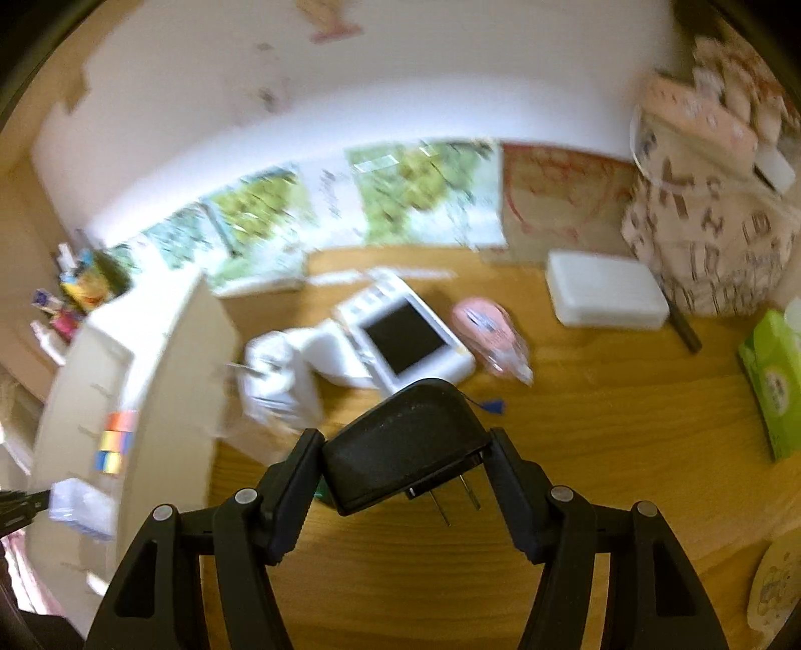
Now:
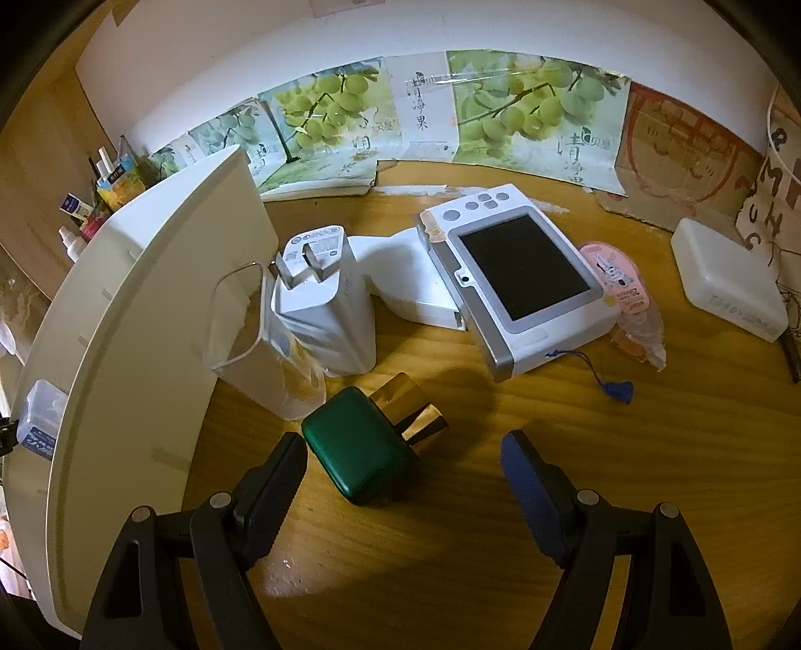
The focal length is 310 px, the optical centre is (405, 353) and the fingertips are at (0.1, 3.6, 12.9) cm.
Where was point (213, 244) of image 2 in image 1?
[195, 350]
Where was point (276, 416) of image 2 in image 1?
[262, 468]
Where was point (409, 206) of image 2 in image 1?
[331, 295]
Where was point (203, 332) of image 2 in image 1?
[200, 414]
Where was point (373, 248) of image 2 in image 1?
[309, 340]
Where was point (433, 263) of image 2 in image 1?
[350, 346]
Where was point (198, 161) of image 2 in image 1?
[156, 262]
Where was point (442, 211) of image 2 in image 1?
[348, 308]
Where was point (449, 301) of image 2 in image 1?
[364, 370]
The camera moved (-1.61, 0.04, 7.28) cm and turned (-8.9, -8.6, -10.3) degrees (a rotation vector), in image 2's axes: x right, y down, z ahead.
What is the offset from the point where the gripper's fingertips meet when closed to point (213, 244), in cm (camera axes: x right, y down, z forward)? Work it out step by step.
Same point in image 1: (195, 350)
Lens distortion: too large to triangulate
Depth by eye ≈ 14.4 cm
Right of the camera ≈ -11.0 cm
Down from the camera ≈ -6.2 cm
From the fingertips = (right, down, depth) - fingertips = (-11.0, -6.2, 14.4) - (0.1, 3.6, 12.9) = (-11.1, -9.8, 1.5) cm
Between the fingers? no
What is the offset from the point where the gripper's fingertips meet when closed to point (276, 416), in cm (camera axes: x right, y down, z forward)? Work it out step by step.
Same point in image 1: (262, 468)
Lens distortion: too large to triangulate
Depth by eye ≈ 15.0 cm
Right of the camera ≈ -6.8 cm
Down from the camera ≈ 3.3 cm
From the fingertips = (right, down, depth) - fingertips = (-6.8, 3.3, 15.0) - (0.1, 3.6, 12.9) = (-6.9, -0.3, 2.1) cm
Between the fingers? no
